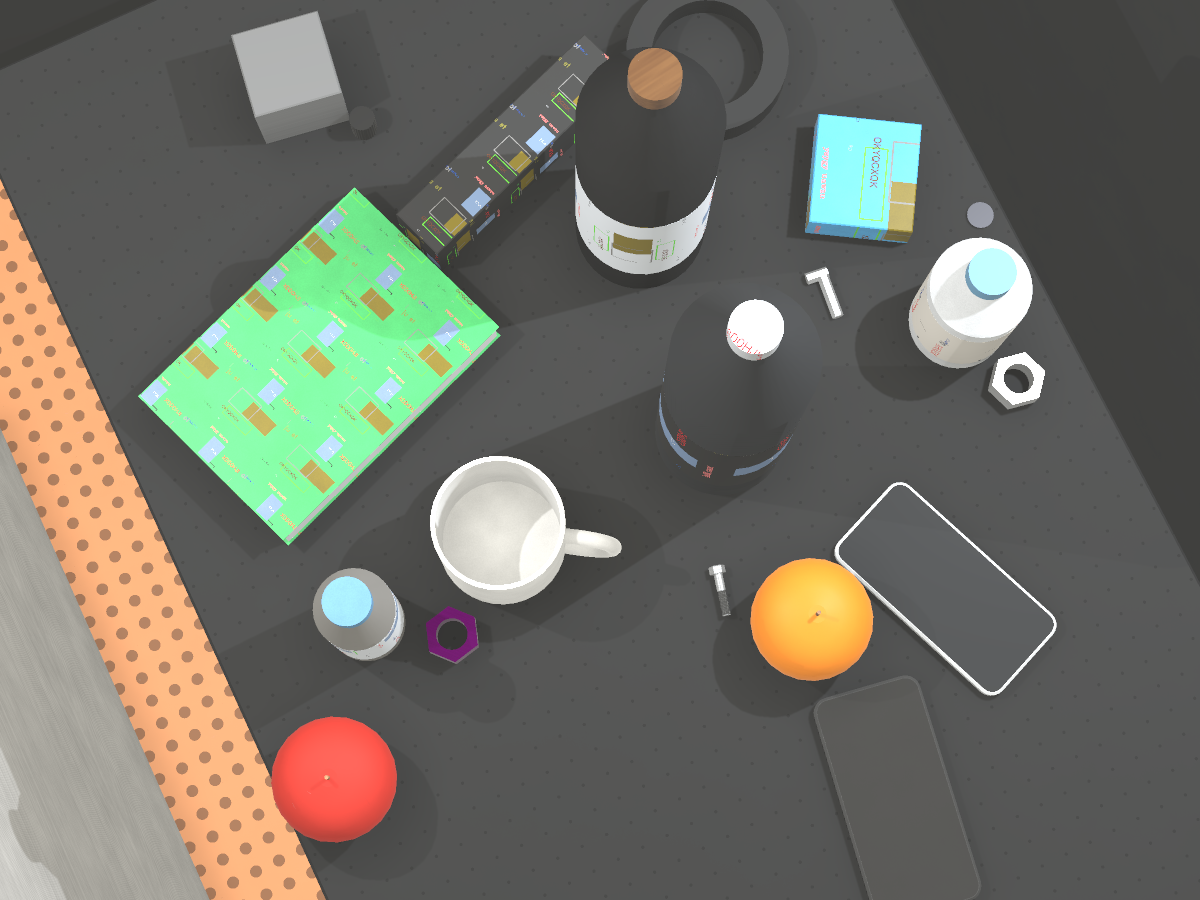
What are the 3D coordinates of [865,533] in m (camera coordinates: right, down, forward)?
(0.176, 0.055, 1.509)

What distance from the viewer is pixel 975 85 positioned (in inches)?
87.64

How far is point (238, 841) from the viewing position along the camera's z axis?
2.28m

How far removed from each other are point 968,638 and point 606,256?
34.6cm

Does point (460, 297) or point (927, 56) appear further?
point (927, 56)

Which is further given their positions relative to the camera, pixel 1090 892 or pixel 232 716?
pixel 232 716

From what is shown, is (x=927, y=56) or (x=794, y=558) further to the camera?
(x=927, y=56)

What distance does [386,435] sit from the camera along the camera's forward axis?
149.8cm

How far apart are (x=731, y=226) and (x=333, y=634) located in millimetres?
398

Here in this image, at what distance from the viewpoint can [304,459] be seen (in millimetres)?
1495

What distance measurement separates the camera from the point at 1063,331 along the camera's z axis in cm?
154.2

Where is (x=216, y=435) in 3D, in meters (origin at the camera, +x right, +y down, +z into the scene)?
(-0.252, -0.010, 1.497)

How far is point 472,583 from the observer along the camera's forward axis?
1422 millimetres

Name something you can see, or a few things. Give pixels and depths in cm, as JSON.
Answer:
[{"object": "phone", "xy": [896, 793], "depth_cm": 148.0}, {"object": "hex key", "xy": [826, 290], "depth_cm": 153.8}]

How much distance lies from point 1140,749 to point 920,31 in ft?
3.38

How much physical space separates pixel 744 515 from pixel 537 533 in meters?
0.14

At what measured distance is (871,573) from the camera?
1.50 meters

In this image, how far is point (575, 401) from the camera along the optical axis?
1.53 metres
